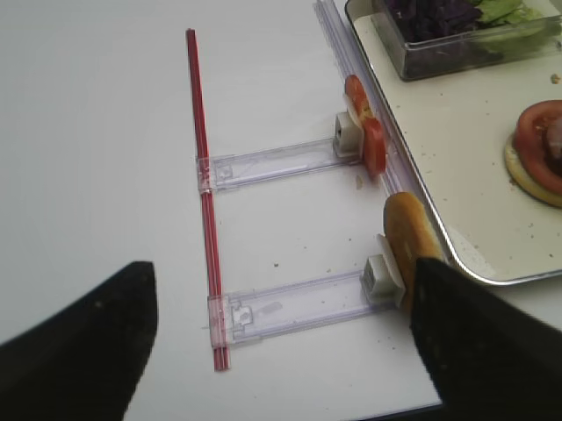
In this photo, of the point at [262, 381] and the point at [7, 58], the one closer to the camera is the point at [262, 381].
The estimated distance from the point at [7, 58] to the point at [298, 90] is 36.3 cm.
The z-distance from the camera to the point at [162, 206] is 39.3 cm.
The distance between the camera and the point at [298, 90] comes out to 46.1 cm.
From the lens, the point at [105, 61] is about 51.2 cm away.
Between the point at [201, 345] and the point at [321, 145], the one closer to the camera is the point at [201, 345].
